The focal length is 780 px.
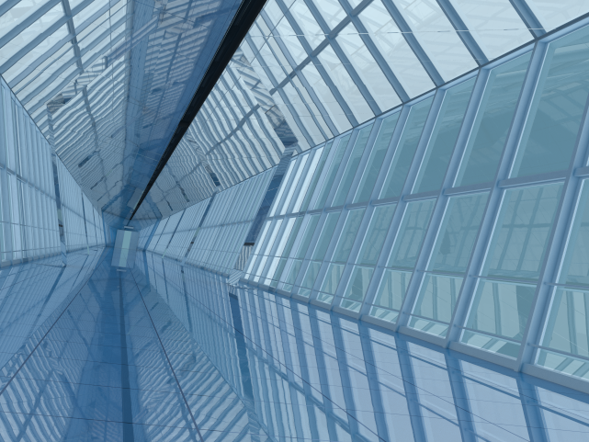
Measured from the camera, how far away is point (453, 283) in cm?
3216

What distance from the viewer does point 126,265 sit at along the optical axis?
3144 cm

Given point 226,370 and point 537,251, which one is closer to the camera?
point 226,370

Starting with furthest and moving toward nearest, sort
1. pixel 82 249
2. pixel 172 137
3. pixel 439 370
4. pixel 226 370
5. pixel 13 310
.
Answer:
pixel 82 249 > pixel 172 137 > pixel 13 310 > pixel 439 370 > pixel 226 370

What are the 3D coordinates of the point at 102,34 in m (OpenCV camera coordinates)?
(-3.08, -2.88, 12.13)

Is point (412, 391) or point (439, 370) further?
point (439, 370)

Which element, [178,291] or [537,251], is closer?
[178,291]

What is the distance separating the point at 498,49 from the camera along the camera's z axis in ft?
40.2

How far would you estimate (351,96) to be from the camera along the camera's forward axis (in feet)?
52.2

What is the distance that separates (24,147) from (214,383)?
59.1 ft

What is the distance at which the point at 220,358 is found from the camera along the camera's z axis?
716cm

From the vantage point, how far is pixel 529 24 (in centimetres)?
1070

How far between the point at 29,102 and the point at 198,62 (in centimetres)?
1186

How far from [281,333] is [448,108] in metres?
27.6

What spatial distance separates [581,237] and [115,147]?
71.0 feet

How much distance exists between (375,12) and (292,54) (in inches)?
92.2

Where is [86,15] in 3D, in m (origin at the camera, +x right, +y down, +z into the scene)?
(-3.11, -2.97, 11.25)

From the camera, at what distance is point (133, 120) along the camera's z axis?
20131 millimetres

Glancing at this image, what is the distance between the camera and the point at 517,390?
7667 millimetres

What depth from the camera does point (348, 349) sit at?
30.7 ft

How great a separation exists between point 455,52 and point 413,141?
23077mm

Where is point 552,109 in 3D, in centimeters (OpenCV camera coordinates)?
(1259, -529, 3833)

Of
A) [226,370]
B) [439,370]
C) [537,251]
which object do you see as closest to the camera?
[226,370]
